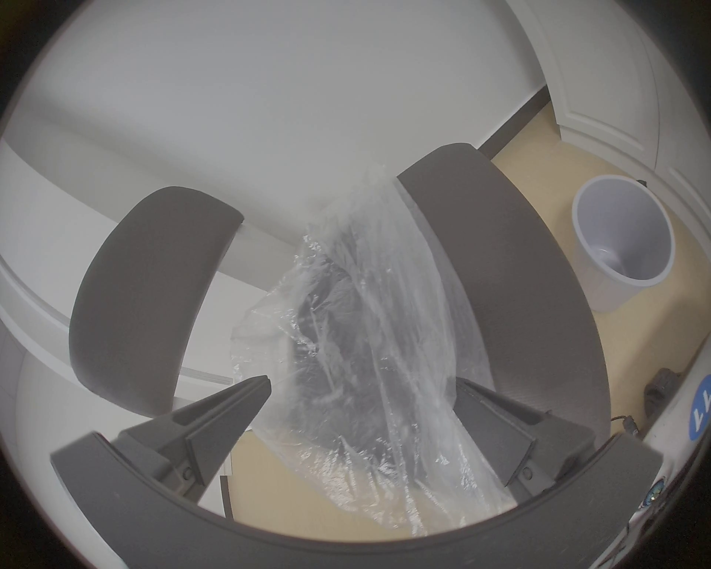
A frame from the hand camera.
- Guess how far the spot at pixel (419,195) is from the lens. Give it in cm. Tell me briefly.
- Approximately 22.1 cm.
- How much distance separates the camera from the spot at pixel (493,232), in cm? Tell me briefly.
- 13.8 cm or so.
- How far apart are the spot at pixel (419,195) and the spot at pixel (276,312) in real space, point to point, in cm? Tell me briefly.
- Roughly 23.4 cm in a straight line.
